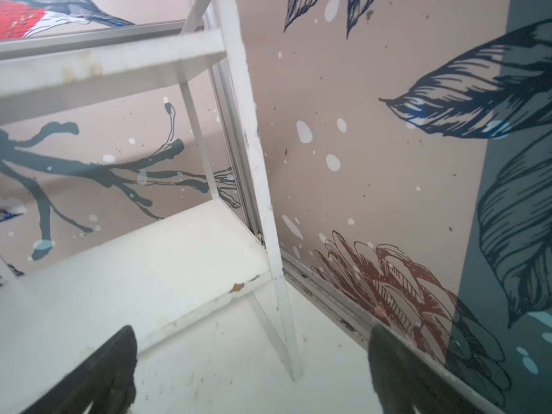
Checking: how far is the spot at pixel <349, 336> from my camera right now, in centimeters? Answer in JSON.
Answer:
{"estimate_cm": 32.4}
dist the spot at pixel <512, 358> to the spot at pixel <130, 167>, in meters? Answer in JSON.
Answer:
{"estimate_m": 0.584}
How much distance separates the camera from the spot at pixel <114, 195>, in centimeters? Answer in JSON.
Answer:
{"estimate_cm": 42.9}
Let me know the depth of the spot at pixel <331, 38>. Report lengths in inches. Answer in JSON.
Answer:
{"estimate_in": 9.8}
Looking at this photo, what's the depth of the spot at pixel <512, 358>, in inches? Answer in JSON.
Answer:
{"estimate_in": 9.8}
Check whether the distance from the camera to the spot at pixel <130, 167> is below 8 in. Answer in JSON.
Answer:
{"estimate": false}
